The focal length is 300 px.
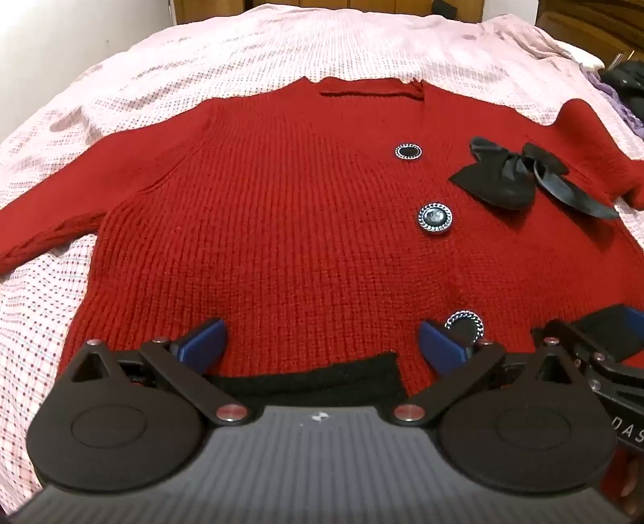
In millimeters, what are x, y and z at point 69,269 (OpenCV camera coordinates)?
(-176, 9, 155)

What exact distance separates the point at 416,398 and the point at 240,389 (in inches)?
3.10

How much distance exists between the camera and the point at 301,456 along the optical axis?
48mm

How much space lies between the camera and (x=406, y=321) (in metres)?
0.137

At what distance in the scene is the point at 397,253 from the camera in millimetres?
157

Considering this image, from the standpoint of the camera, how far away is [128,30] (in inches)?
65.62

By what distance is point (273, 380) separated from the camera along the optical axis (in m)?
0.118

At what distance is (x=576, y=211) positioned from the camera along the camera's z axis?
0.185 metres

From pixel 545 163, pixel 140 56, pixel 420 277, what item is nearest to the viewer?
pixel 420 277

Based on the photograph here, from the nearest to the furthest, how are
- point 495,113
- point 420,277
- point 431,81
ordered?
1. point 420,277
2. point 495,113
3. point 431,81

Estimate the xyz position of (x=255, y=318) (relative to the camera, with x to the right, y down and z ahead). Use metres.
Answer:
(-0.032, 0.029, 0.138)

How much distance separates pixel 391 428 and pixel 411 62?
0.452 metres

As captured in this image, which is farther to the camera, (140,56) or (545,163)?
(140,56)

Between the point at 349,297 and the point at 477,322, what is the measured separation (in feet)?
0.210

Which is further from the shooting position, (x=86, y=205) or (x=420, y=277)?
(x=86, y=205)

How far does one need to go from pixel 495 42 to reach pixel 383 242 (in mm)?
1098

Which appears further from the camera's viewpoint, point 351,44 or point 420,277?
point 351,44

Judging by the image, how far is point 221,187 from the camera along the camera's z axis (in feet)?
0.639

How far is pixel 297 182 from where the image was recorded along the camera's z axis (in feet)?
0.653

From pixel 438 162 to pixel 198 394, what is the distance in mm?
224

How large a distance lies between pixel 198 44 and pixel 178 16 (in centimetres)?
300.2

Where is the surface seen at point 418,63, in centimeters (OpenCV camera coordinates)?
(13.9, -27.9, 35.8)

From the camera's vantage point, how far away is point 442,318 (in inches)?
5.42
